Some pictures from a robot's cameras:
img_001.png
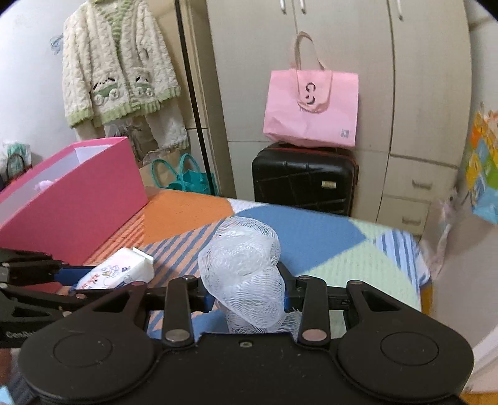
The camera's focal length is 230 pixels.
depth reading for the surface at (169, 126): 1136 millimeters
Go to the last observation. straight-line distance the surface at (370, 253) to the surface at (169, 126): 1187 millimeters
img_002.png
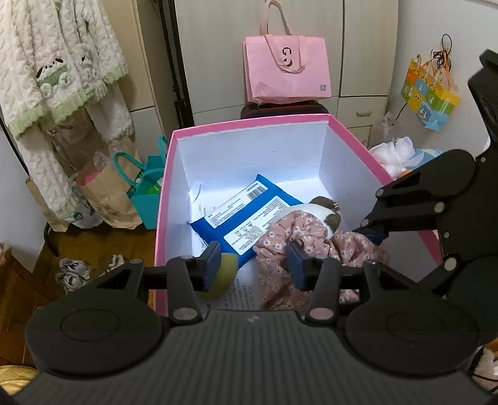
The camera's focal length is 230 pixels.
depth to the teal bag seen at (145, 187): 902 millimeters
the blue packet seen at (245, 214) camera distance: 283 millimeters
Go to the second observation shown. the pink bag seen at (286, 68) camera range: 779 millimeters
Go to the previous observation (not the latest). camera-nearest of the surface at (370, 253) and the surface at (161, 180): the surface at (370, 253)
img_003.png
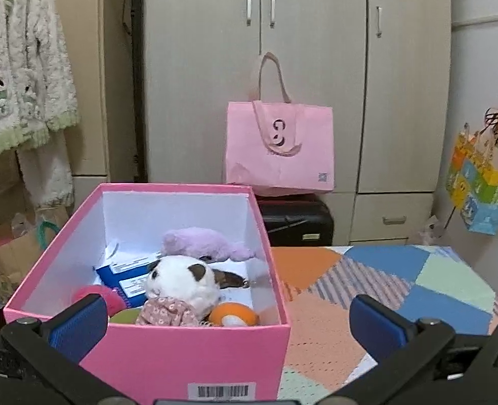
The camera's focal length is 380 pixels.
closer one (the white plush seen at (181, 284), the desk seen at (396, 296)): the white plush
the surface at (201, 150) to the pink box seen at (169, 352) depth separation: 952 millimeters
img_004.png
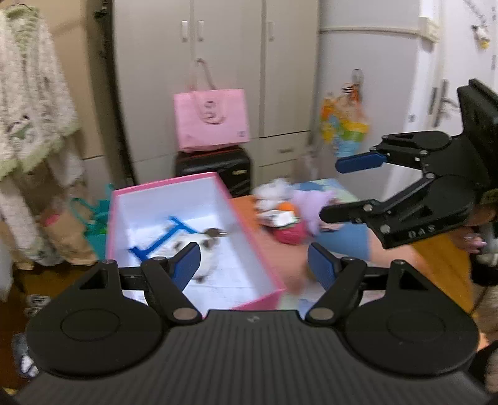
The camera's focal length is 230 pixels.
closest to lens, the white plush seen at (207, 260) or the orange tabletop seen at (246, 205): the white plush
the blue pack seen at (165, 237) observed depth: 425 millimeters
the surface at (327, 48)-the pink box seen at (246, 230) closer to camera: the pink box seen at (246, 230)
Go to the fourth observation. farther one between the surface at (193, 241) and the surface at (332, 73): the surface at (332, 73)
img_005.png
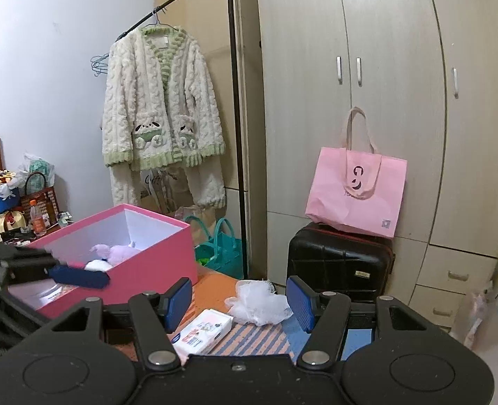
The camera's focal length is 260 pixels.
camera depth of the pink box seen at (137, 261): 316 millimeters
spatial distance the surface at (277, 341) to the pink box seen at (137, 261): 214 millimeters
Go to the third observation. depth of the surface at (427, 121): 1247 millimeters
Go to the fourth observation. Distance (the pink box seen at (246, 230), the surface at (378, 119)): 885 millimeters
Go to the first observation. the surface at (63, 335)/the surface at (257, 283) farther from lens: the surface at (257, 283)
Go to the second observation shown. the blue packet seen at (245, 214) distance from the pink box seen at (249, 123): 112 millimeters
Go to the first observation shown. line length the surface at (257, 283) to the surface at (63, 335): 84 millimeters
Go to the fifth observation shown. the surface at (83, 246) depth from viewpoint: 429 millimeters
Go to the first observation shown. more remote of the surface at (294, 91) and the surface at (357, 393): the surface at (294, 91)
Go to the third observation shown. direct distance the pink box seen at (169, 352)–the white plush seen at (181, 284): 129 millimeters
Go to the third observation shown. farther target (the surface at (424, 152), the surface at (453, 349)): the surface at (424, 152)
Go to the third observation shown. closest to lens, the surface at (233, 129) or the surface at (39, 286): the surface at (39, 286)
